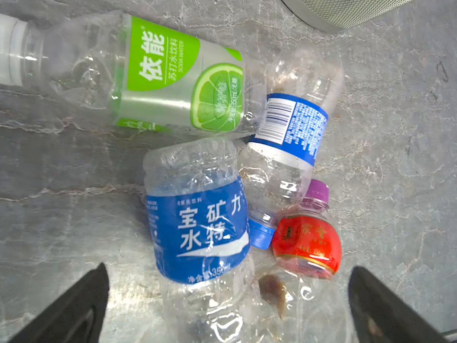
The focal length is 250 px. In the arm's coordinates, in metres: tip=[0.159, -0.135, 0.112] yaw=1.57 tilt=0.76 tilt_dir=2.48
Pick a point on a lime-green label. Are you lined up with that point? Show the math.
Lime-green label: pixel (183, 82)
Spot straight below the gripper: (169, 248)
Offset right in the picture ≈ 0.004 m
Offset up in the picture ≈ 0.089 m
Picture right, in the arm's axes = (cos(yaw), sin(yaw)) = (cos(1.57), sin(1.57)) = (0.001, 1.000)
Picture up, in the arm's axes = (-sin(yaw), cos(yaw)) = (-1.000, 0.001)
Move = offset right · picture right + offset up · picture up = 0.004 · (0.001, 1.000) + 0.089 · (-1.000, 0.001) = (-0.089, 0.004) m
Goal = tip + move = (0.159, -0.135) + (-0.089, 0.004) = (0.070, -0.131) m
Distance to move = √((-0.089)² + 0.004²) = 0.089 m
Lined up (within 0.02 m)? 0.089 ≥ 0.02, so no
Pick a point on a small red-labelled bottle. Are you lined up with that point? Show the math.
Small red-labelled bottle: pixel (307, 241)
Spot straight below the gripper: (169, 248)
Offset right in the picture ≈ 0.117 m
Offset up in the picture ≈ -0.013 m (measured in the arm's xy plane; from this camera angle, the point appears above the landing spot)
Picture right, in the arm's axes = (cos(yaw), sin(yaw)) = (cos(1.57), sin(1.57)) = (0.001, 1.000)
Picture up, in the arm's axes = (-sin(yaw), cos(yaw)) = (-1.000, 0.001)
Move = offset right · picture right + offset up · picture up = 0.117 · (0.001, 1.000) + (-0.013) · (-1.000, 0.001) = (0.013, 0.117) m
Goal = tip + move = (0.159, -0.135) + (0.013, 0.117) = (0.172, -0.018) m
Distance to move = √(0.013² + 0.117²) = 0.118 m
Lined up (within 0.02 m)? 0.118 ≥ 0.02, so no
